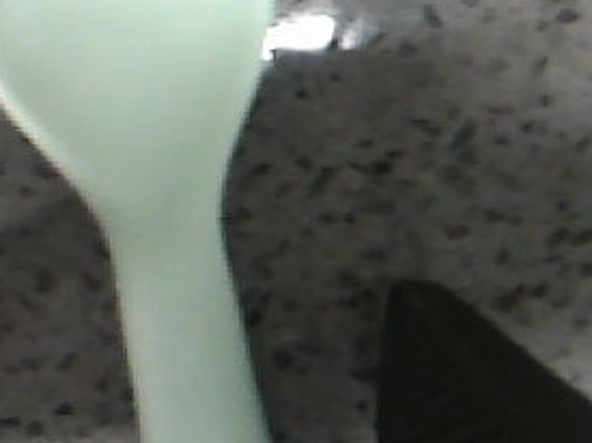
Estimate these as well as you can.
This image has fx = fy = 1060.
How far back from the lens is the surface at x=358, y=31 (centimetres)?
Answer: around 11.7 cm
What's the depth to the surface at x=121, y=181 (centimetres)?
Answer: around 10.8 cm
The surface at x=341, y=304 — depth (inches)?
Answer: around 5.0 in
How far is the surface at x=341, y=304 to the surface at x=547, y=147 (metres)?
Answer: around 0.029 m
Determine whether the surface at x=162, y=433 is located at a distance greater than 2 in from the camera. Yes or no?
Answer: yes
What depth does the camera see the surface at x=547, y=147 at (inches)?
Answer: around 5.0 in
